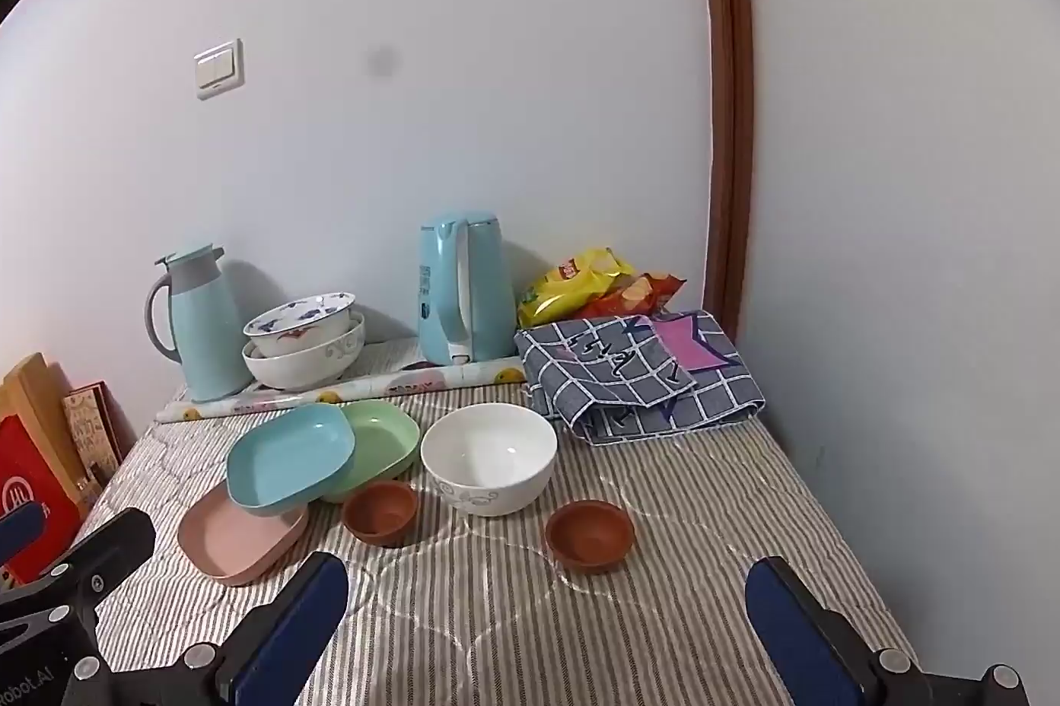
Q: A vertical partition drawn in the image halfway between the blue thermos jug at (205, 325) and the blue electric kettle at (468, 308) splits the picture in two. Which part holds the blue thermos jug: right or left?
[1] left
[2] right
A: [1] left
Q: Cutting the photo along a vertical line between the blue thermos jug and the blue electric kettle, which half, right or left, would the blue thermos jug end up in?
[1] left
[2] right
A: [1] left
